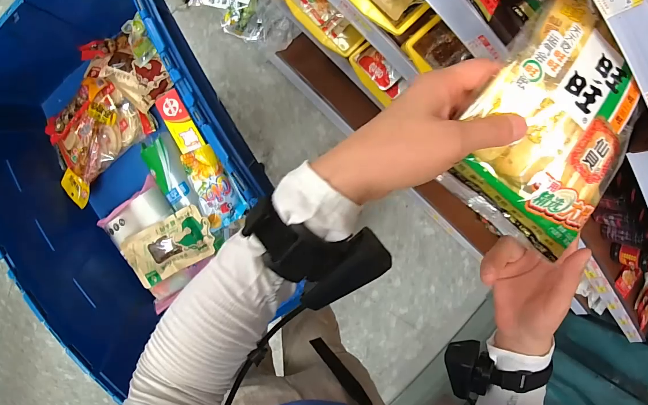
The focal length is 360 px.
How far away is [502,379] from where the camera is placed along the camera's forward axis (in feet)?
0.898

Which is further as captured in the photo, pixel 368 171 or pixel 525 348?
pixel 525 348

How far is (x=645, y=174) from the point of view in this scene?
23.5 centimetres

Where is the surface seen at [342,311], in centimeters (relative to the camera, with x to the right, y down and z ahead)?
(5.7, 40.3, 127.8)

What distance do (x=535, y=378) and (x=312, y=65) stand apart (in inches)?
32.20

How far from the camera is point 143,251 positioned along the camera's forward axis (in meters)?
0.581

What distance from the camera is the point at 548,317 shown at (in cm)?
22.2

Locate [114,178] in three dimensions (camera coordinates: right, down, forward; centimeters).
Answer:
(-43.0, -3.4, 62.5)

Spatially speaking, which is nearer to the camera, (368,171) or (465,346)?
(368,171)

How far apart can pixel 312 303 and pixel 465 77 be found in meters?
0.190

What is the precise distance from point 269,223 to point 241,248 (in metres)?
0.026

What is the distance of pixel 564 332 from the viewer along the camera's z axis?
3.227ft

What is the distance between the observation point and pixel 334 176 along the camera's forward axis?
196 millimetres

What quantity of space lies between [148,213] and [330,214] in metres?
0.514

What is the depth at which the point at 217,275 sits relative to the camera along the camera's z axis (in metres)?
0.213

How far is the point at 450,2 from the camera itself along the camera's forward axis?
0.279 metres

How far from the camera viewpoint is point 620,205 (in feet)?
1.350

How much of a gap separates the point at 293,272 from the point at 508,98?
6.83 inches

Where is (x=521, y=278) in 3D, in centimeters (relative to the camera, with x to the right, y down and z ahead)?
(16.7, 7.1, 26.9)

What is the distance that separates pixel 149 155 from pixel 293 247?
492 millimetres
